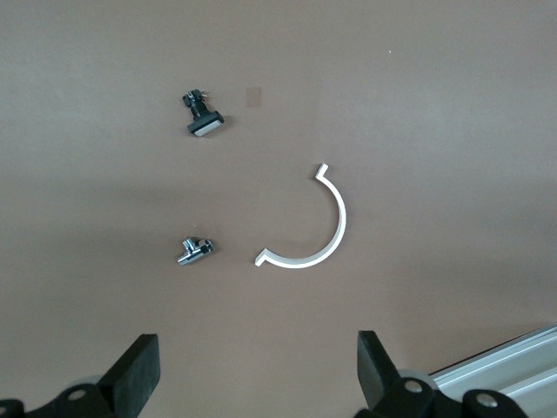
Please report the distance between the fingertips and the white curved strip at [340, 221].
Roughly 39.0 centimeters
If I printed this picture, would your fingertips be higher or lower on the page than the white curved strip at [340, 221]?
Lower
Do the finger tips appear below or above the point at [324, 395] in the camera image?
Above
